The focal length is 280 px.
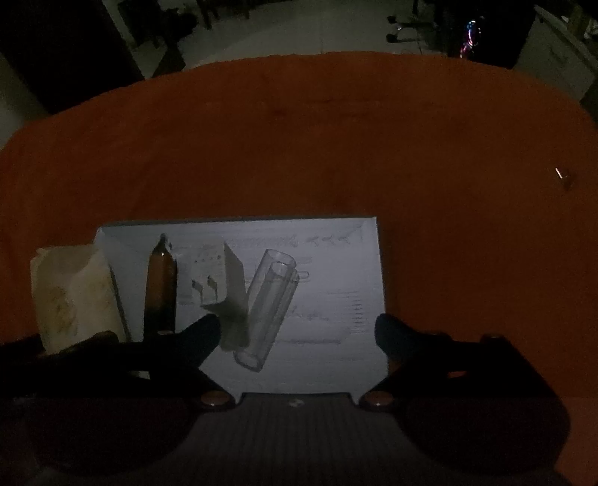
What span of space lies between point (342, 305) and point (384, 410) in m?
0.19

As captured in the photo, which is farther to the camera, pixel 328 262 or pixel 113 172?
pixel 113 172

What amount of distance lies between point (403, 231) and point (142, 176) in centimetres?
35.4

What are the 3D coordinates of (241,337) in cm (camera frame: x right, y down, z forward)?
(-5.5, 7.1, 23.7)

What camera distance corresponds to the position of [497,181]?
29.4cm

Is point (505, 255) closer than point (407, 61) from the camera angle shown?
Yes

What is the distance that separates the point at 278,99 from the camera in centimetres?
37.3

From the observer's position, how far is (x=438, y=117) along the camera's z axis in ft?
1.11

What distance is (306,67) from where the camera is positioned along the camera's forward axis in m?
0.40

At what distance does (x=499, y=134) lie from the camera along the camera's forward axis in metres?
0.32

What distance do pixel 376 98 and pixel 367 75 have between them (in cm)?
6.8

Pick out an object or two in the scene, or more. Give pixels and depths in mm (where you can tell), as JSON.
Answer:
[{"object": "orange tabletop", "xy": [373, 142], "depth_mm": 328}, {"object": "white sheet", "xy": [336, 261], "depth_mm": 255}, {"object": "white plug adapter", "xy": [228, 284], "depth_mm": 200}, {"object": "clear plastic tube", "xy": [267, 310]}]

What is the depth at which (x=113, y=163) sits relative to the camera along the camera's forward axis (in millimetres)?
362

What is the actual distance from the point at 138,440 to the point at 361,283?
225 mm

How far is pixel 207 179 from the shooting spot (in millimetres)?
327

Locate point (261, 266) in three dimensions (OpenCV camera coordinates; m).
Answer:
(-0.039, 0.009, 0.257)

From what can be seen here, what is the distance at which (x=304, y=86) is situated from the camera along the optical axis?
1.248 feet

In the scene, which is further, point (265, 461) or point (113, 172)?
point (113, 172)
